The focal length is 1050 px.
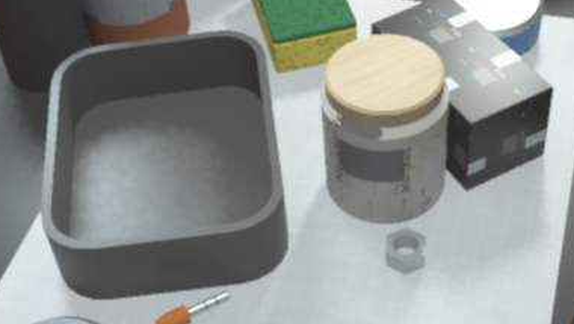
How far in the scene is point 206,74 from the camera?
0.816 meters

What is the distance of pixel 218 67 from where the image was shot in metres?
0.812

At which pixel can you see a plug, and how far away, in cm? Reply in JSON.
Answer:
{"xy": [185, 314], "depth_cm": 66.9}

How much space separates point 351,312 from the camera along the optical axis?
676mm

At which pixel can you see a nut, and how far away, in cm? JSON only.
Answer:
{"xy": [405, 241], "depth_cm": 70.4}

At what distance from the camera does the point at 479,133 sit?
70.1 centimetres

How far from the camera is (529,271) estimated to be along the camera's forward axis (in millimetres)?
689

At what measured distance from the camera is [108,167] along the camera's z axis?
77.6 cm

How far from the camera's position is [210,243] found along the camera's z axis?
66.3 cm

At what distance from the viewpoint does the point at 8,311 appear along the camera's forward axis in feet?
2.281
